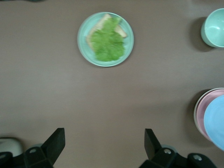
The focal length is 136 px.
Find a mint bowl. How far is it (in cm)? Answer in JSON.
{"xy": [214, 28], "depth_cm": 51.1}
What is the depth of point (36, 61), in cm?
51.3
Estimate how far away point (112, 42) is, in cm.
48.7
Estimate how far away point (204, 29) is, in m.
0.478
